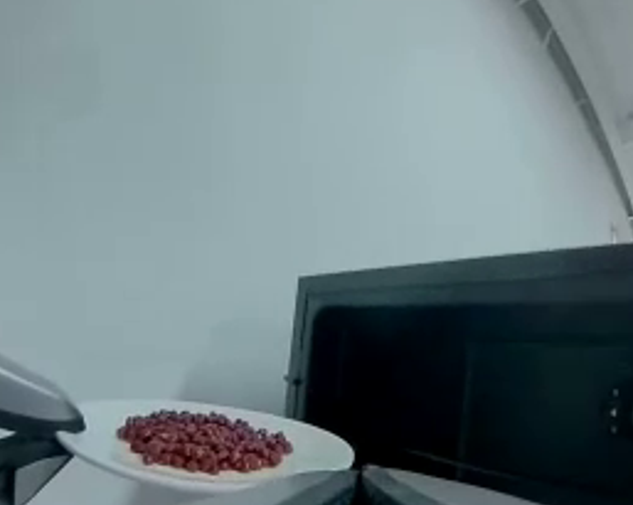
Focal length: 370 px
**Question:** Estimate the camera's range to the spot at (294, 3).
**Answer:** 807 millimeters

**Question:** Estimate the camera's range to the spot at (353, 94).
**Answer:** 904 millimeters

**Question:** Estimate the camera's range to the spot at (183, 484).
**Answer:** 119 millimeters

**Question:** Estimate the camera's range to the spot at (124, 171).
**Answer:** 549 millimeters

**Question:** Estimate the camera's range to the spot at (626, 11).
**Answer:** 2275 millimeters

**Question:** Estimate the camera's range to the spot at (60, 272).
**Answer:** 481 millimeters

